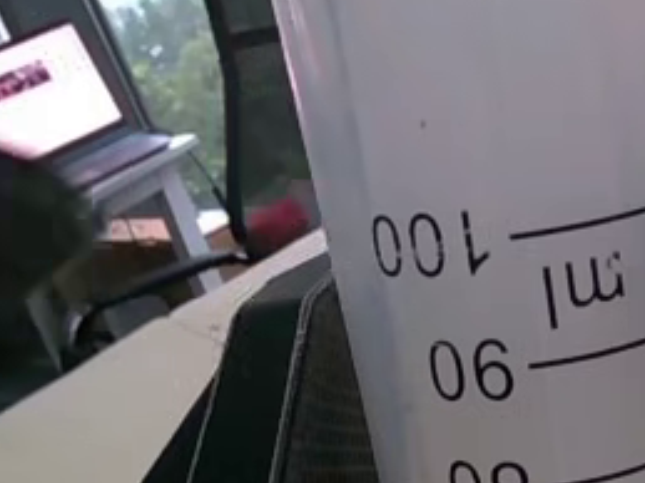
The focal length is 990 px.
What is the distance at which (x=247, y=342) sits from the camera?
8.0 cm

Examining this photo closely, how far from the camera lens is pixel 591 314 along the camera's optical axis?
0.072 m

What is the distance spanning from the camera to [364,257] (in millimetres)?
78

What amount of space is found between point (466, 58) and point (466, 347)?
0.022m

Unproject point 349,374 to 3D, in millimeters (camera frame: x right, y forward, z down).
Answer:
(2, 84, 11)

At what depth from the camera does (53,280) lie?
0.165m

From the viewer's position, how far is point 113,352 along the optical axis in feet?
2.253

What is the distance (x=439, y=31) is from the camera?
0.226 feet

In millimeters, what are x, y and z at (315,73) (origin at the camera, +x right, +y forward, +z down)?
(0, 76, -13)

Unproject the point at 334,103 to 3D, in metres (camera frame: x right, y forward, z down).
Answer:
(0.001, 0.075, -0.011)

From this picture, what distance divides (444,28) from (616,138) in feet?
0.048

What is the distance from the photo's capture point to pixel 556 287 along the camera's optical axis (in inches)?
2.81

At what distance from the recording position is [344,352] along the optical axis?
8.4 cm

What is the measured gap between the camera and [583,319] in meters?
0.072

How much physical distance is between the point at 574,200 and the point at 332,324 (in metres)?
0.024
